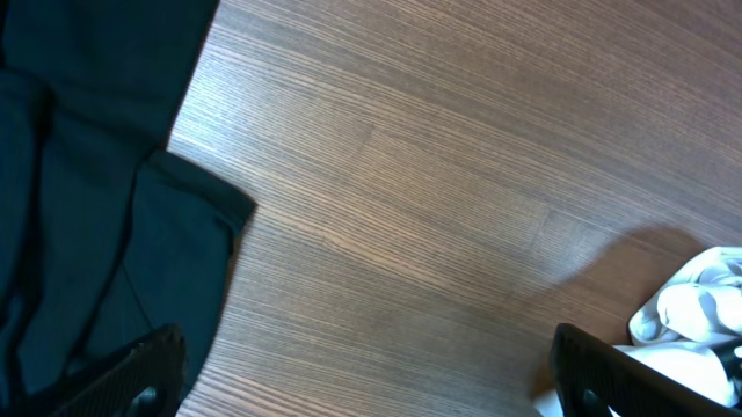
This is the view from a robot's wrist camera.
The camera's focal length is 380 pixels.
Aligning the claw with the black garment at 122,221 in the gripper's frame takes 17.2cm left and 4.9cm down.
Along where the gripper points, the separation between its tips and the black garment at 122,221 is 15.7cm.
